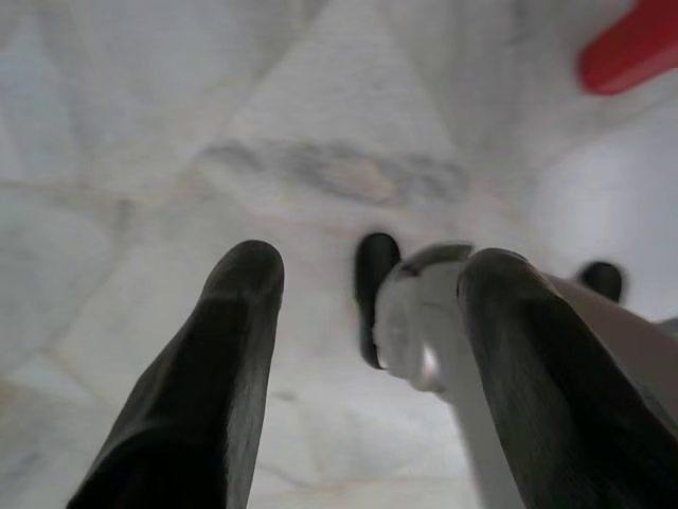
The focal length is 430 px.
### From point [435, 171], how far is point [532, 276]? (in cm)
55.7 cm

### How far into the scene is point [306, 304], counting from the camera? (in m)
0.646 m

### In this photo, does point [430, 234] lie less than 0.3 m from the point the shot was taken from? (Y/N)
N

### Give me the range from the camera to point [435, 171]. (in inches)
24.4 in

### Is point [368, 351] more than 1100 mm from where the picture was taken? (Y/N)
N

